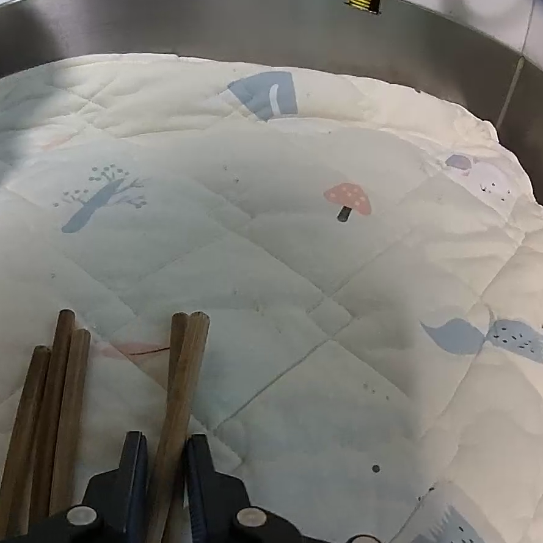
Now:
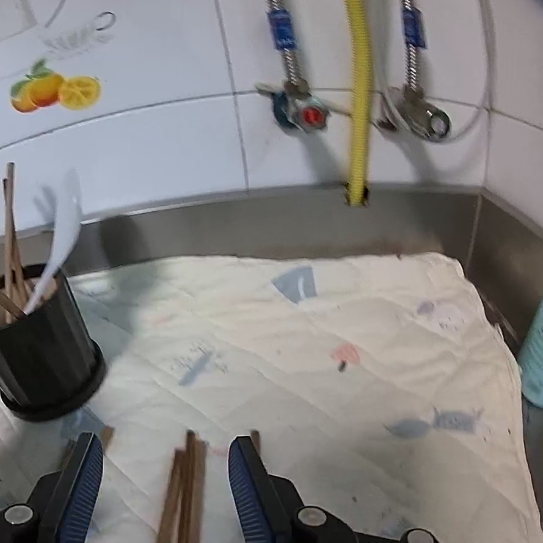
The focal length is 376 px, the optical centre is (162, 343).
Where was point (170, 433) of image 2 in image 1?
[35, 314]
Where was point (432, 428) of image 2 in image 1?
[487, 341]
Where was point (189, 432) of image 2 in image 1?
[64, 315]
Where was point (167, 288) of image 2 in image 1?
[67, 98]
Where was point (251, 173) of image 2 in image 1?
out of view
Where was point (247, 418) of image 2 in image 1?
[175, 287]
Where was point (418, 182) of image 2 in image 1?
[443, 13]
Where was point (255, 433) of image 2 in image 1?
[185, 317]
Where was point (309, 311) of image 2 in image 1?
[286, 131]
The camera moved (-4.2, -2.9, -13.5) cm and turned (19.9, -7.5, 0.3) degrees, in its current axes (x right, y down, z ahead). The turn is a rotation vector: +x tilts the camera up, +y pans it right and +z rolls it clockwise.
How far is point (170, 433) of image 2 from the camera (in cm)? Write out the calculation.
In image 1: (35, 314)
Lens distortion: too large to triangulate
Estimated depth ≈ 30.0 cm
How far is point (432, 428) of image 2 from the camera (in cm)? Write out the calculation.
In image 1: (487, 341)
Lens distortion: too large to triangulate
Estimated depth ≈ 23.7 cm
